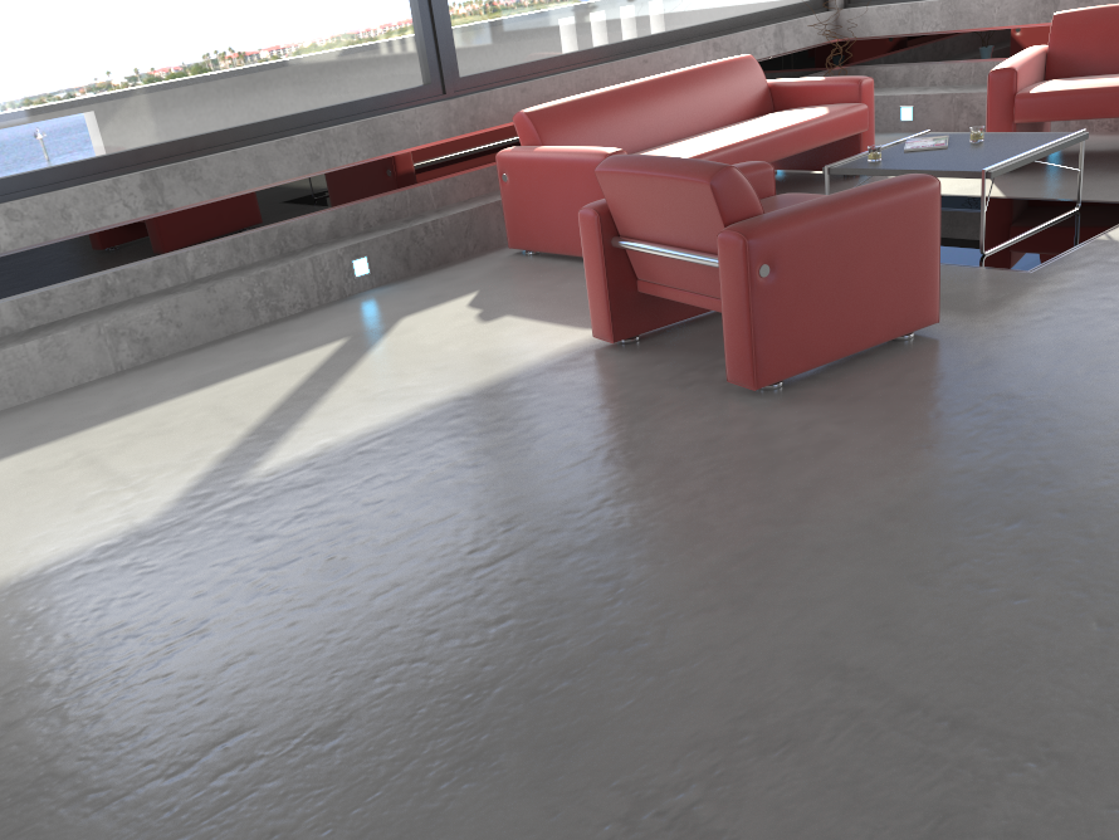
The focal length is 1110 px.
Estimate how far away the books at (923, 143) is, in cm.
639.3
